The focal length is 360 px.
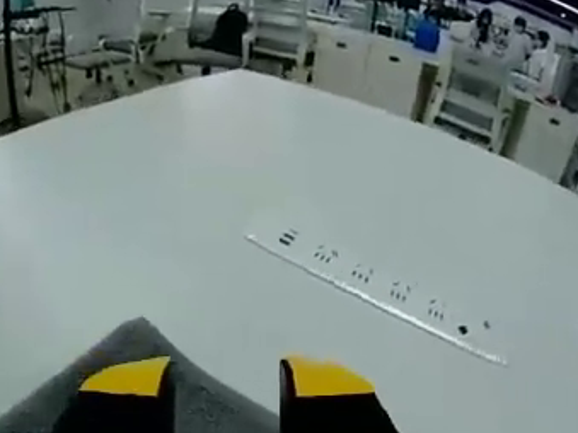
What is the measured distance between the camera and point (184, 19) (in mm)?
2854

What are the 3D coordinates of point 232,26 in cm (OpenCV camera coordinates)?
(-35.7, -137.2, 233.0)

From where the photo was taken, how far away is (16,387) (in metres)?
0.18

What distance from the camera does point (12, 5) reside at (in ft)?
3.49

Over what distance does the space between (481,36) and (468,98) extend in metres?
3.82

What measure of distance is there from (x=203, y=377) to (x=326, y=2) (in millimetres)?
7243

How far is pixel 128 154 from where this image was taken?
0.47m

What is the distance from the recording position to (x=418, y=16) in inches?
191.52

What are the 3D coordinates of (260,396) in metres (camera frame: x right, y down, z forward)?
(-0.015, 0.125, 0.229)

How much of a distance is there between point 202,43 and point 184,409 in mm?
2769

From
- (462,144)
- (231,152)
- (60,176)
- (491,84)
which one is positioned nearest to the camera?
(60,176)

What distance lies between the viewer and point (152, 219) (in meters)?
0.36

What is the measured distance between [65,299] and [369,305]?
266 mm

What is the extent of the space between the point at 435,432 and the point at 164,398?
230mm

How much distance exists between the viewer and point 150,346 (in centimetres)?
24.1

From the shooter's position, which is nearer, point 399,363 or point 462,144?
point 399,363

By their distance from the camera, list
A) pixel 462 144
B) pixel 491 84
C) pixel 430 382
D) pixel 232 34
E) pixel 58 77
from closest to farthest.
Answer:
pixel 430 382 < pixel 462 144 < pixel 491 84 < pixel 232 34 < pixel 58 77

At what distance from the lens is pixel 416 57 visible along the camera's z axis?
7.274 ft

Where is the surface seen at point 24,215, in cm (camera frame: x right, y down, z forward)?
(-28.9, 0.2, 32.2)

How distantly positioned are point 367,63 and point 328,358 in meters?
2.46

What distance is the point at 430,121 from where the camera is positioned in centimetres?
233.1

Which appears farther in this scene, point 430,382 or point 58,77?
point 58,77

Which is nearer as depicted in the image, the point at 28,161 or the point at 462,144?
the point at 28,161
